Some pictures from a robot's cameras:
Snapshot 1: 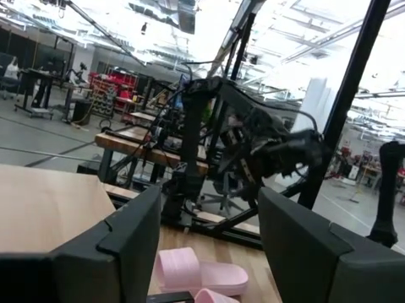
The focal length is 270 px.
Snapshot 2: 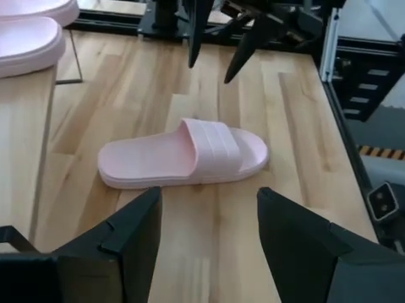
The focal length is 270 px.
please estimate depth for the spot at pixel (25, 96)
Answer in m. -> about 0.29 m
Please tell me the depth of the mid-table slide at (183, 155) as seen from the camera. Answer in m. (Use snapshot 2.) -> about 0.41 m
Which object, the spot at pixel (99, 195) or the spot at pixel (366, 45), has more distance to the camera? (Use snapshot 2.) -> the spot at pixel (366, 45)
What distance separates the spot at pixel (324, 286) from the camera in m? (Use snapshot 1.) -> about 0.06 m
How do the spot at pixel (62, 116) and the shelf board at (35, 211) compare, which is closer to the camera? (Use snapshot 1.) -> the shelf board at (35, 211)
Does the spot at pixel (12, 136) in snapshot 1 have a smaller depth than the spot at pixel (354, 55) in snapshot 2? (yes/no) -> no
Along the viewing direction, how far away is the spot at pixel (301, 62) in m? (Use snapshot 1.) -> about 4.82 m
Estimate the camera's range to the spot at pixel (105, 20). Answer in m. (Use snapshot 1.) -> about 4.90 m
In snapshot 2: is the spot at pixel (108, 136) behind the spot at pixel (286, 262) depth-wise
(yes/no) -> yes
